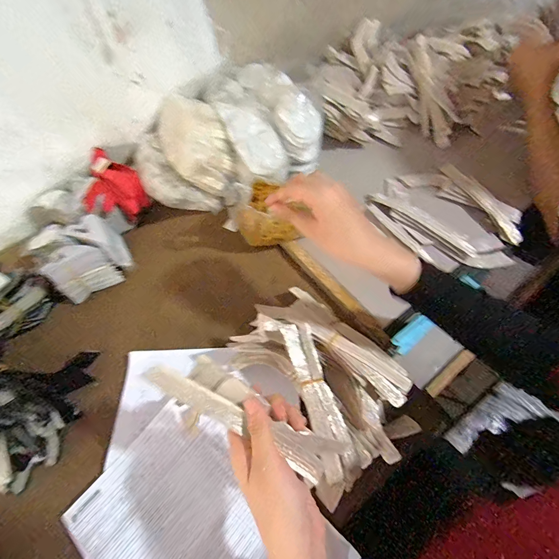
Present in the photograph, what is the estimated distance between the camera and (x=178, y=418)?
41.9cm

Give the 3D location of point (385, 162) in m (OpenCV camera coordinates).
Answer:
(0.208, -0.229, 0.616)

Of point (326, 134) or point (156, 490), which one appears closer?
point (156, 490)

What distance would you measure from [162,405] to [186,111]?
45.9 centimetres

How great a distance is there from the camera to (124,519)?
0.367m

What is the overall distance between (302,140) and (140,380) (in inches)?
17.82

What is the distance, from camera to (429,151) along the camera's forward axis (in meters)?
0.624

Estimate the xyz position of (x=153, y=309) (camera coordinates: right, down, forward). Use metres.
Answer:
(-0.210, 0.050, 0.521)

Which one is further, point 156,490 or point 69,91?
point 69,91

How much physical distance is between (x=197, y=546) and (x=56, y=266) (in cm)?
42.7

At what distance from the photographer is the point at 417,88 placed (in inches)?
25.41

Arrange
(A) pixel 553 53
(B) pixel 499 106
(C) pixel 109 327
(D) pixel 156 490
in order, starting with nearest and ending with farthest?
1. (D) pixel 156 490
2. (C) pixel 109 327
3. (A) pixel 553 53
4. (B) pixel 499 106

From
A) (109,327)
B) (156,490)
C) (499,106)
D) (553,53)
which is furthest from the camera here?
(499,106)

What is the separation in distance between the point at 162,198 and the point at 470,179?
1.803 ft

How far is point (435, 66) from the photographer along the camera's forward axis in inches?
25.39

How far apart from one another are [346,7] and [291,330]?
0.747m

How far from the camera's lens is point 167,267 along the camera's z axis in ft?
1.839

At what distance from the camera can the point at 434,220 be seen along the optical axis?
1.764 ft

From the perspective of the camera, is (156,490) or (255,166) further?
(255,166)

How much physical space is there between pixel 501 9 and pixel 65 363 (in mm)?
1117

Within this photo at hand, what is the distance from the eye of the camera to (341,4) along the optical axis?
2.252 feet

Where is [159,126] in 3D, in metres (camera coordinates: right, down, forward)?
(-0.230, -0.294, 0.602)

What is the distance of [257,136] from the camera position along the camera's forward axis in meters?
0.536
